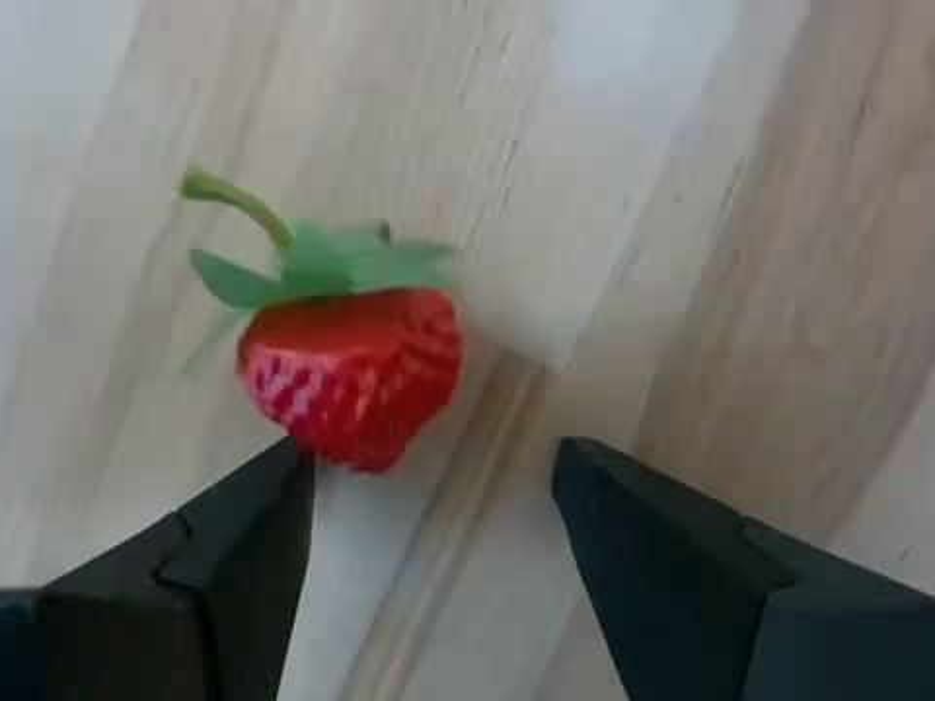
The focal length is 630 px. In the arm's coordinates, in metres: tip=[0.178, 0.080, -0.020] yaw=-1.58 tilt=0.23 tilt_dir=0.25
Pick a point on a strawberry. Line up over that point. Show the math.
Strawberry: at (353, 341)
Where the gripper would land: (452, 467)
Gap right in the picture ≈ -0.014 m
Gap up in the picture ≈ 0.024 m
Picture right, in the arm's axes = (cos(yaw), sin(yaw)) = (cos(-1.58), sin(-1.58)) = (-0.009, -1.000)
Picture up, in the arm's axes = (-sin(yaw), cos(yaw)) = (1.000, -0.009)
Move = gap right · picture right + gap up · picture up = -0.014 · (-0.009, -1.000) + 0.024 · (1.000, -0.009) = (0.024, 0.014) m
Target = tip + move = (0.178, 0.080) + (0.024, 0.014) = (0.202, 0.094) m
Distance to move = √(0.024² + 0.014²) = 0.028 m
Lined up before the move (within 0.02 m)? 0.028 ≥ 0.02, so no
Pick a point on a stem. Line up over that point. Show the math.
Stem: at (205, 185)
Where the gripper would land: (452, 467)
Gap right in the picture ≈ -0.040 m
Gap up in the picture ≈ 0.048 m
Picture right, in the arm's axes = (cos(yaw), sin(yaw)) = (cos(-1.58), sin(-1.58)) = (-0.009, -1.000)
Picture up, in the arm's axes = (-sin(yaw), cos(yaw)) = (1.000, -0.009)
Move = gap right · picture right + gap up · picture up = -0.040 · (-0.009, -1.000) + 0.048 · (1.000, -0.009) = (0.048, 0.040) m
Target = tip + move = (0.178, 0.080) + (0.048, 0.040) = (0.226, 0.120) m
Distance to move = √(0.048² + 0.040²) = 0.062 m
Lined up before the move (within 0.02 m)? 0.062 ≥ 0.02, so no
